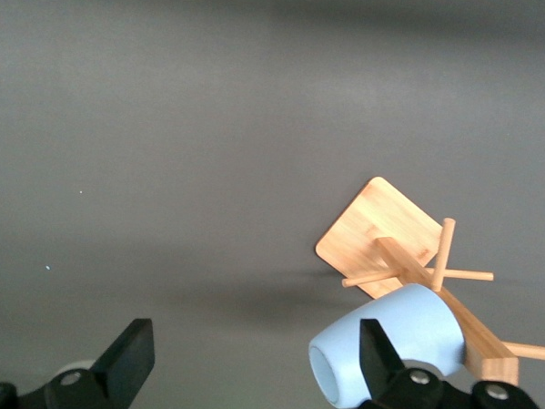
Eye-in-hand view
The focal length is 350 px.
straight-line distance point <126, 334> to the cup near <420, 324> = 0.224 meters
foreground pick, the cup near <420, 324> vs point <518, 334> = The cup near <420, 324>
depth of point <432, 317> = 0.275 meters
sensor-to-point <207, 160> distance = 0.569 meters
